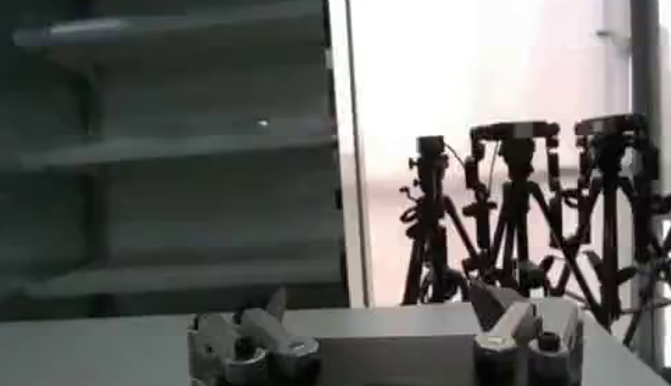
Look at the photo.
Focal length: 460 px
With the surface at <468, 330> as zero, what's the depth of the surface at <600, 98>? Answer: 110 centimeters
With the surface at <16, 227> as zero, what's the depth of the surface at <519, 39>? Answer: 32 centimeters
camera to the surface at <421, 78> distance pls Answer: 169 centimeters
Give an estimate of the distance between the surface at <575, 35> and the surface at <468, 330>. Answer: 151 centimeters
Depth reading at the surface at <412, 9>? Answer: 168 centimeters
